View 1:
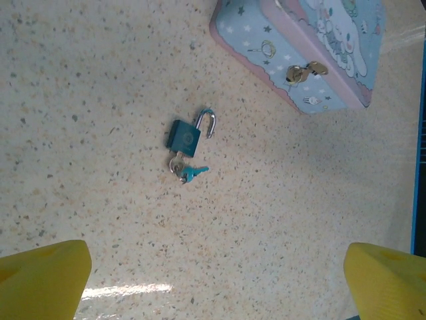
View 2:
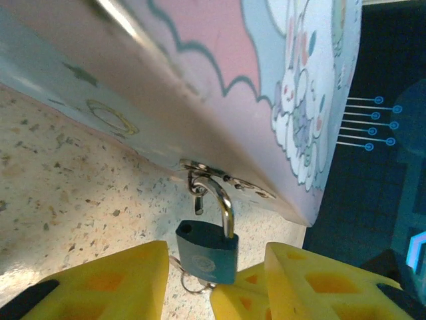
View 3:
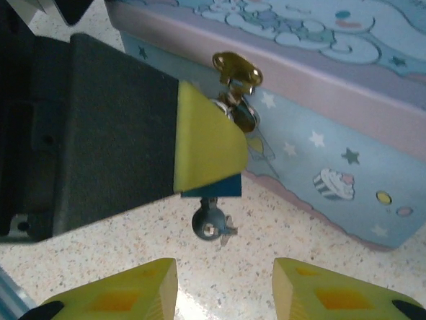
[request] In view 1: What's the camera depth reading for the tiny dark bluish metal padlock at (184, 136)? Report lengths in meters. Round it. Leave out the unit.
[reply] 0.21
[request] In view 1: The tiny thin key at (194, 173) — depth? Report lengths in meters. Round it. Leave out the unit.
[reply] 0.22
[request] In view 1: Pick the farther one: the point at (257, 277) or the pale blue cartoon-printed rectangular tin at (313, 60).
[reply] point at (257, 277)
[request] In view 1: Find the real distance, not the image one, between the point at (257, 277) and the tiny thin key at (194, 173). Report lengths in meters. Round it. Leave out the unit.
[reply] 0.14
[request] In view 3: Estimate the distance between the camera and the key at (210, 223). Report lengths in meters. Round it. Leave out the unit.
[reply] 0.11
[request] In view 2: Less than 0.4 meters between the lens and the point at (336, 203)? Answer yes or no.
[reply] no
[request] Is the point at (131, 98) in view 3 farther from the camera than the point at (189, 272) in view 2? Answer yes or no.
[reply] no
